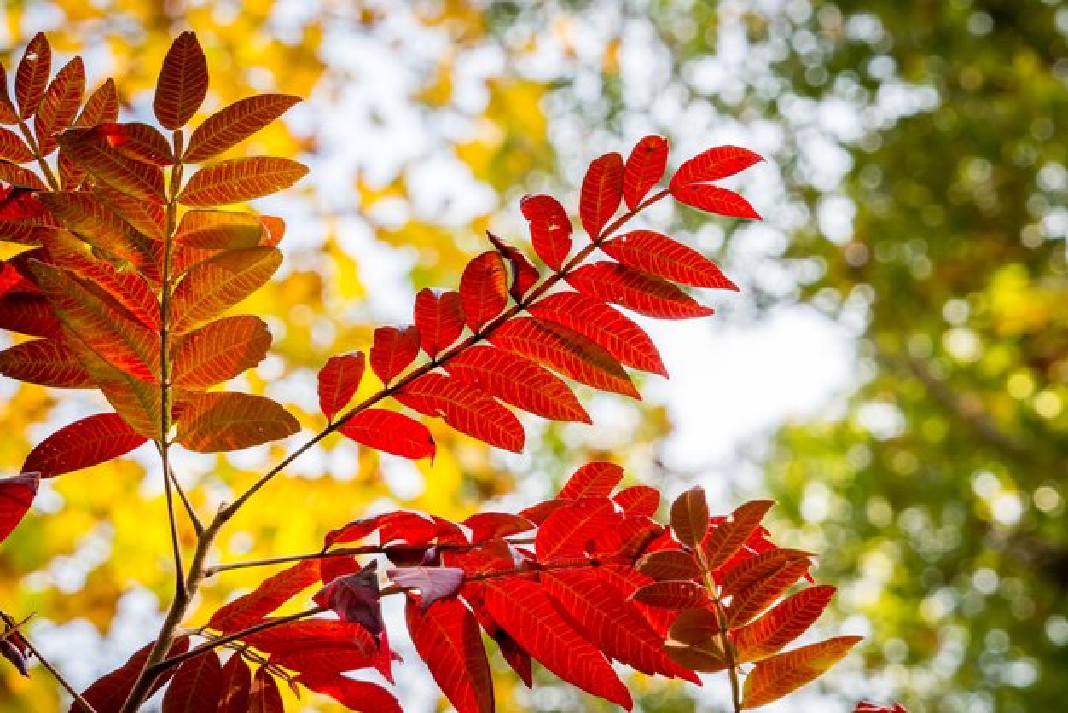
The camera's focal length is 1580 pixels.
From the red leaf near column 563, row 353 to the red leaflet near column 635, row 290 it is 0.038 m.
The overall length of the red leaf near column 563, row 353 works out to 0.059 m.
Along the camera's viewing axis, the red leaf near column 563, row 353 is 0.618 m out.
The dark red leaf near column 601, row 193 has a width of 0.016 m.
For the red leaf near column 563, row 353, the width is 0.017 m.
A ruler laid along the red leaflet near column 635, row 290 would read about 0.057 m.
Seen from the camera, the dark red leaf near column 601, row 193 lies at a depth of 0.623 m.
